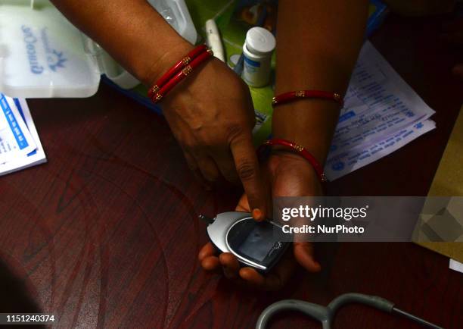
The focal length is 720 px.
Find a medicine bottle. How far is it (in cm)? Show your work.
Location: (258, 56)
Edges: (255, 86), (260, 27)
Span in pixels = √((260 - 255)² + (86 - 27)²) = 59 px
Physical span ≈ 5.7 cm
Distance = focal length · physical span / span in pixels = 720 · 5.7 / 59 = 69.6 cm
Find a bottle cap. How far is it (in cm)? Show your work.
Location: (260, 41)
Edges: (246, 34), (274, 48)
Span in pixels = √((274 - 246)² + (48 - 34)²) = 31 px
Physical span ≈ 3.0 cm
Distance = focal length · physical span / span in pixels = 720 · 3.0 / 31 = 69.7 cm
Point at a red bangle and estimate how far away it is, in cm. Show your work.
Location: (306, 95)
Edges: (271, 99), (340, 95)
Span in pixels = √((340 - 271)² + (99 - 95)²) = 69 px
Physical span ≈ 6.2 cm
Distance = focal length · physical span / span in pixels = 720 · 6.2 / 69 = 64.7 cm
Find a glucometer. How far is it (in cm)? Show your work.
Location: (247, 239)
Edges: (199, 217), (281, 255)
Span in pixels = √((281 - 199)² + (255 - 217)²) = 90 px
Physical span ≈ 7.6 cm
Distance = focal length · physical span / span in pixels = 720 · 7.6 / 90 = 60.8 cm
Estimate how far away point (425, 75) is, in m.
0.764
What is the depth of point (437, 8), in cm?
79.9
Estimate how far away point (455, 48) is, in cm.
78.5
